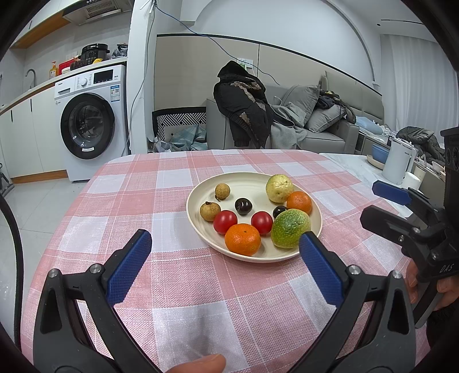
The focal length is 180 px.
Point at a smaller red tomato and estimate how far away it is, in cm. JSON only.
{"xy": [225, 219], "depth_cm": 21.1}
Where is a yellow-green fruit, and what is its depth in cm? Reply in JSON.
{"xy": [279, 187], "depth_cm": 26.3}
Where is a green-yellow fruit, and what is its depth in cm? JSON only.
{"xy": [290, 223], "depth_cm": 18.5}
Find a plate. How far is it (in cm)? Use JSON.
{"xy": [249, 185], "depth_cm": 32.7}
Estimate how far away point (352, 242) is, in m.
0.206
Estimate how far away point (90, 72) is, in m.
0.746
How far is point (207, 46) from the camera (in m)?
1.334
